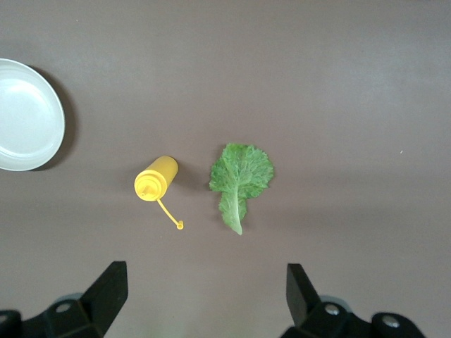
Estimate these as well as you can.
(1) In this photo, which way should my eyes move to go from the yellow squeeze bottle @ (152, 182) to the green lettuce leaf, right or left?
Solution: right
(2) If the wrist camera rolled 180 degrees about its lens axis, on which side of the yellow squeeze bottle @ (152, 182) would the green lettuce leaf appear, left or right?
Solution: left
